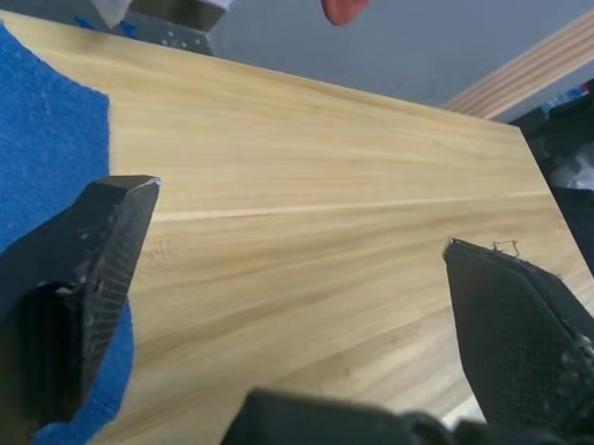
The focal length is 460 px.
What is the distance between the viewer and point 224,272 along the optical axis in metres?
0.241

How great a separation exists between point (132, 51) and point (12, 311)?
21.6 centimetres

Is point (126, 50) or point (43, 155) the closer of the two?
point (43, 155)

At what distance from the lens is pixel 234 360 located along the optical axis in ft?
0.728

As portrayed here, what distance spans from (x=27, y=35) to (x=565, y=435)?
0.245m

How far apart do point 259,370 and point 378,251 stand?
127mm

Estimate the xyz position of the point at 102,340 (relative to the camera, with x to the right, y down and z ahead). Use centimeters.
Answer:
(-3.2, 1.9, 7.5)

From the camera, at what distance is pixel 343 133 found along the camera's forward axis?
1.183 ft

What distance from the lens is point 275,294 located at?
0.254 metres

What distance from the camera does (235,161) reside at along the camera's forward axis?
27.7 centimetres

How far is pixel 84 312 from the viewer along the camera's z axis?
64mm

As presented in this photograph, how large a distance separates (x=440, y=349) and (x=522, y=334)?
0.239 m

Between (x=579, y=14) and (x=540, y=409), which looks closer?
(x=540, y=409)

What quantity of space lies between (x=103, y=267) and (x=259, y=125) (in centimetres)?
24.6

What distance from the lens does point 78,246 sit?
0.219ft

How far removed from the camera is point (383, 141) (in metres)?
0.385

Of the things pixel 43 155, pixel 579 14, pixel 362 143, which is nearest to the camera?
pixel 43 155

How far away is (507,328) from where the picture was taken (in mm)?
85

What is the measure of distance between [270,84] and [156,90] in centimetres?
10.7

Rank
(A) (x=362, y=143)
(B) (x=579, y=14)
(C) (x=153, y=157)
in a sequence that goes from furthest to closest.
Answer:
(B) (x=579, y=14) → (A) (x=362, y=143) → (C) (x=153, y=157)

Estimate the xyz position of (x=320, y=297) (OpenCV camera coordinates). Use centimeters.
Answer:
(1.3, 4.3, 27.1)

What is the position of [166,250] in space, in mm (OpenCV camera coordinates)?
(-64, 14, 224)

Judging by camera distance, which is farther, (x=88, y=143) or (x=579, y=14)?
(x=579, y=14)
